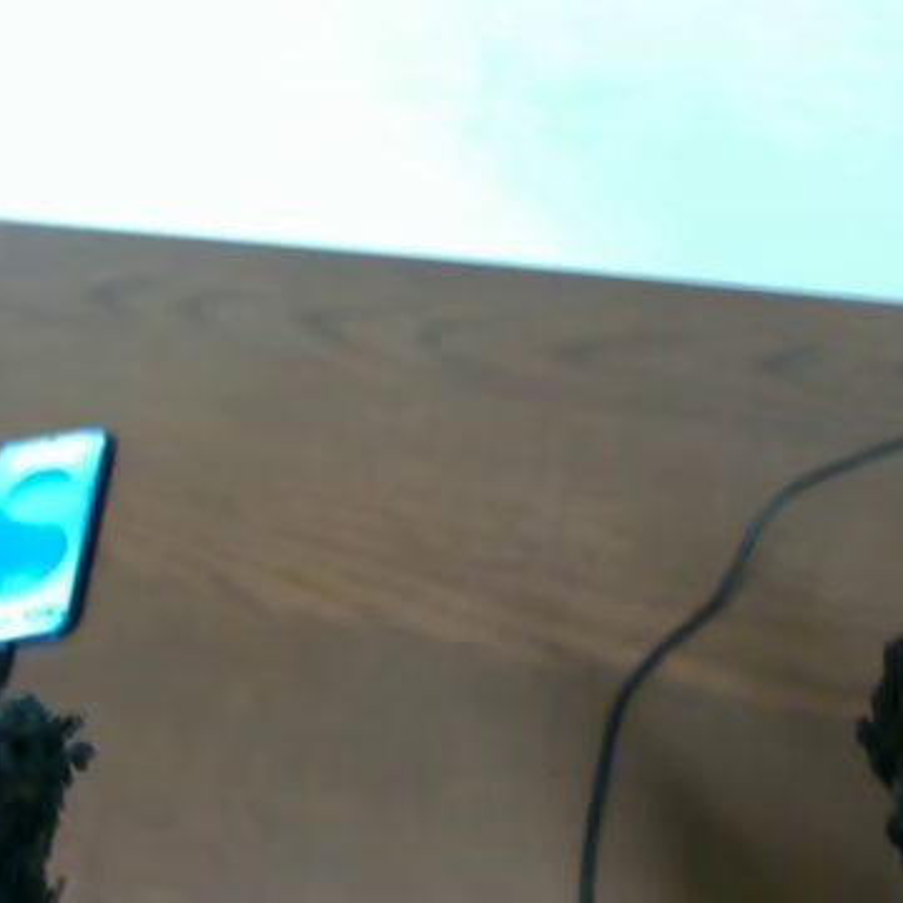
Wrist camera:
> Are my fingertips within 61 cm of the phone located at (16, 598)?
yes
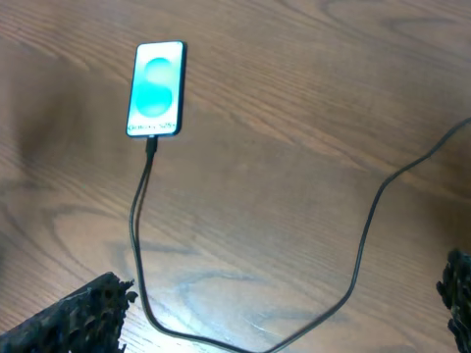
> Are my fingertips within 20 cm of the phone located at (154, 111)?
no
